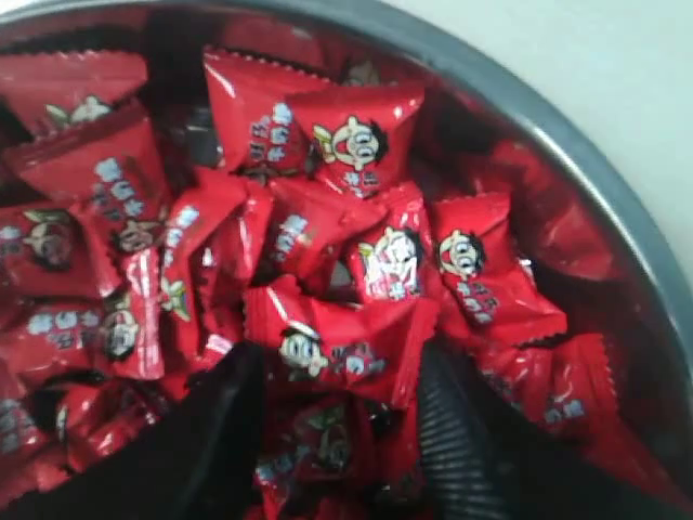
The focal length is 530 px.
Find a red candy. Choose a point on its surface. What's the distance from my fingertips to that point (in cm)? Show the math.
Where the fingertips would meet: pixel (342, 378), depth: about 12.0 cm
Red candy: pixel (362, 127), depth: about 11.4 cm
Ahead = object depth - fingertip depth = 11.4 - 12.0 = -0.6 cm
Right of the fingertips: about 0.4 cm
Down from the fingertips: about -5.5 cm
Total distance = sqrt(ahead^2 + right^2 + down^2) = sqrt((-0.6)^2 + 0.4^2 + (-5.5)^2) = 5.5 cm
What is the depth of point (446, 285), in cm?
12.4
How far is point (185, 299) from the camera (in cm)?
11.5
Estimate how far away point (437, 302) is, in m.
0.120
